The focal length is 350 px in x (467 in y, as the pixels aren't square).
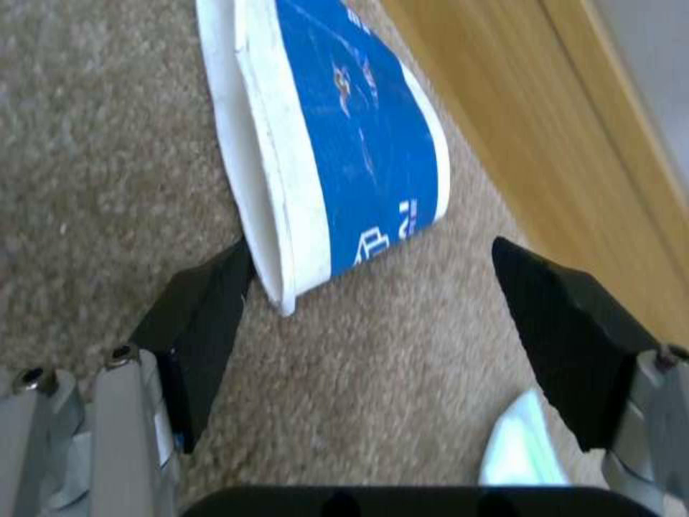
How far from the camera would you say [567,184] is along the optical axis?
26.9 centimetres

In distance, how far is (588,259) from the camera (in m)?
0.293

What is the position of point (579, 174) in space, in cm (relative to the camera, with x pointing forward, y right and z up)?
(26.2, 17.7, 4.8)

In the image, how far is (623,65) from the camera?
0.727 feet

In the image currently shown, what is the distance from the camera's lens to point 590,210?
272 millimetres

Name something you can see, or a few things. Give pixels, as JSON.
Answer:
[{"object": "blue-white packet", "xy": [338, 143]}]

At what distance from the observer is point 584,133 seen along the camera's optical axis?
0.247m

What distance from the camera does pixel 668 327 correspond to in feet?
0.972

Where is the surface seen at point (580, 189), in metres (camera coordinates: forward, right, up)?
(0.267, 0.181, 0.040)

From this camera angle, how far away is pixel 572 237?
0.290 meters

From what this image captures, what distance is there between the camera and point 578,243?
0.289 metres

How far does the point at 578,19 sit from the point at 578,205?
0.106 meters
